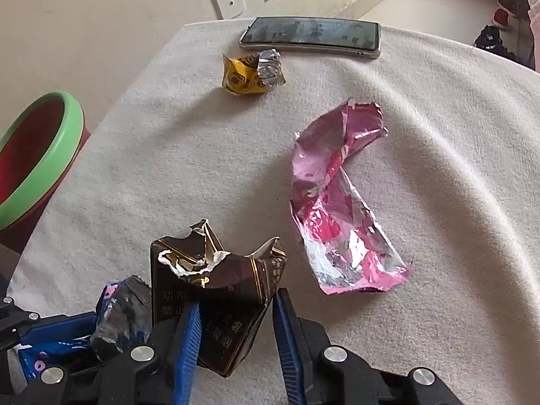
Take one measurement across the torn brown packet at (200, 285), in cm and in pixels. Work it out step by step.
Real size ≈ 4.6 cm
Opposite edges: (151, 264), (264, 313)
Apparent size = √((264 − 151)² + (313 − 264)²) = 123 px
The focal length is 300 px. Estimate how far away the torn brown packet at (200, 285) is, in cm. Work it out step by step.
Depth = focal length × real size / apparent size = 300 × 4.6 / 123 = 11.2 cm
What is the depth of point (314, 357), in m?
0.078
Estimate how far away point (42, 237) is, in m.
0.274
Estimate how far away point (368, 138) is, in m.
0.181
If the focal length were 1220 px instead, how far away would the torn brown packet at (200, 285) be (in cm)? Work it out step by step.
Depth = focal length × real size / apparent size = 1220 × 4.6 / 123 = 45.6 cm
